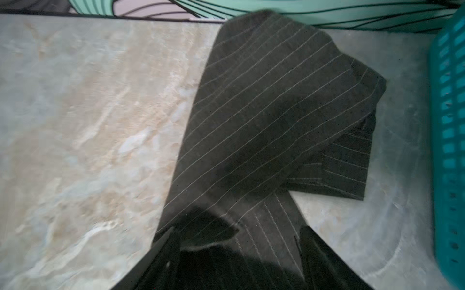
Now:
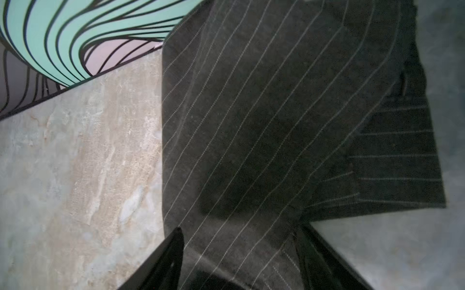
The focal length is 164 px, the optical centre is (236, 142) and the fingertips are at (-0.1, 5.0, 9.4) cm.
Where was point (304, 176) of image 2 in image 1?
[291, 158]
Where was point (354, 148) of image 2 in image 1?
[326, 150]
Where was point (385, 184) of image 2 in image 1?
[337, 178]
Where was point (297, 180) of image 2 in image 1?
[286, 159]
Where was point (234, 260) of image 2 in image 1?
[228, 201]
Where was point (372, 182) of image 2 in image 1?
[330, 174]
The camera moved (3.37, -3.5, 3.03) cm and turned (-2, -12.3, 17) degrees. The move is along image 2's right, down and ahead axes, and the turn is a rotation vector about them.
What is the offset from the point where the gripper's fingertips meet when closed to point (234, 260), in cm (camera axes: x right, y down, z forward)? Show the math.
Match in image 1: (228, 201)
Lens distortion: small
Corrected for the turn = (228, 201) rotated by (2, 12.3, -17) degrees = (280, 191)
Parallax in y = 191 - 260 = -69 px
Pixels from centre = 191 - 142 = 49 px
Depth = (focal length × move down - pixels from centre × move ahead) / parallax = (164 × (-3.5) - 49 × 3.03) / (-69) = (-574 - 148.47) / (-69) = -722.47 / (-69) = 10.5 cm
Right of the camera ≈ -0.2 cm
Down from the camera ≈ 7.1 cm
Offset = (right, down, depth) - fingertips = (-0.2, 7.1, 10.5) - (-0.1, 5.0, 9.4) = (-0.1, 2.1, 1.1) cm
Would closing now pinch that exact spot? no
